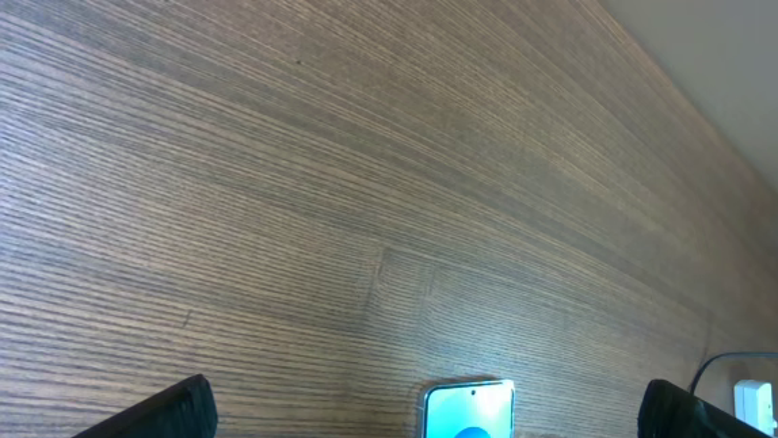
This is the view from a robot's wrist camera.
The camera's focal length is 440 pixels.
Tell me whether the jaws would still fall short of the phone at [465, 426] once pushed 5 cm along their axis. yes
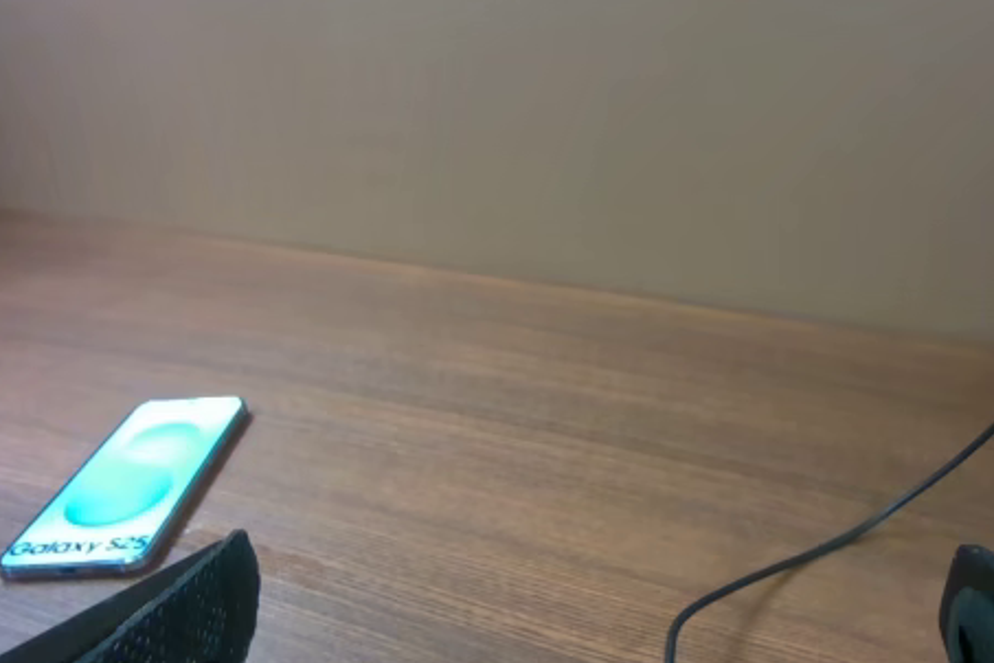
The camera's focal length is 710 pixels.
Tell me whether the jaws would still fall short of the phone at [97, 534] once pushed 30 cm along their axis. no
